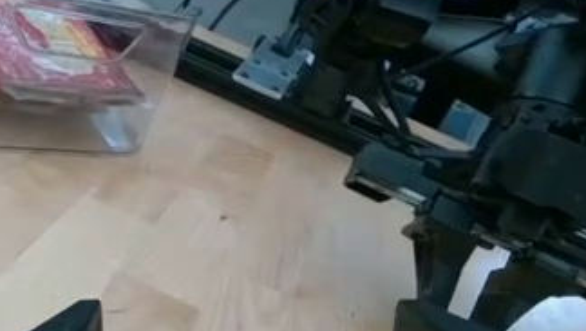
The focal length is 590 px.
Check whether pixel (9, 241) lies at a greater depth than pixel (311, 31). Write 1 for yes and 0 for no.
0

What's the distance to pixel (487, 230) from the camera position? Measure in cm.
32.1 cm or so.

In terms of distance to the camera, which is greater: pixel (245, 212) or pixel (536, 98)?
Pixel (245, 212), I'd say.

